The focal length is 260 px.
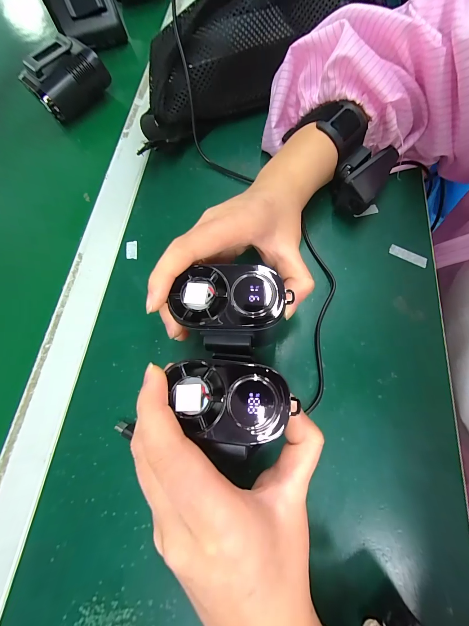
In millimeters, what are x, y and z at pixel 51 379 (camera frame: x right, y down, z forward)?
(-150, 53, 228)

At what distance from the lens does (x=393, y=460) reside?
0.190m

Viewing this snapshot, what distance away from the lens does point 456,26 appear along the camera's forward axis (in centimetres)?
15.4

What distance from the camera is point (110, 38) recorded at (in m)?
0.349

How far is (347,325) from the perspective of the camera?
0.211m

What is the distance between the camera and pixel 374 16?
177 mm

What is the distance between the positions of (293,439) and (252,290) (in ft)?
0.272

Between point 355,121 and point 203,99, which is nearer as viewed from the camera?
point 355,121

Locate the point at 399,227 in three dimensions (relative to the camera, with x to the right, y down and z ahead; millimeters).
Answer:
(161, -84, 230)

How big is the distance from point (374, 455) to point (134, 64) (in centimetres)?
58.5

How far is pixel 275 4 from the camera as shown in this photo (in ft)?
0.723

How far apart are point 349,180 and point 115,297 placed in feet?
0.752

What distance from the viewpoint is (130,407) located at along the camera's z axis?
0.216m

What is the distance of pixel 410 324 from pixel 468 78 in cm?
18.0

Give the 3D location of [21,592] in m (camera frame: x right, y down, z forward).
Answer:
(-0.137, 0.181, 0.191)

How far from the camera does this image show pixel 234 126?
11.33 inches

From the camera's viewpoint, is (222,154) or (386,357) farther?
(222,154)

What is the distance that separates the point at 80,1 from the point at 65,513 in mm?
545

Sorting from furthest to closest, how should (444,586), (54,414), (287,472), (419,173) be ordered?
(419,173) > (54,414) > (444,586) > (287,472)

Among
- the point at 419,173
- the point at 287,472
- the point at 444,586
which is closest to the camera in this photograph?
the point at 287,472

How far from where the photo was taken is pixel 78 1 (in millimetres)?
310

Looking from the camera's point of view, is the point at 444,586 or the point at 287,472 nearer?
the point at 287,472

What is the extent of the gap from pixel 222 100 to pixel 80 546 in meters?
0.404
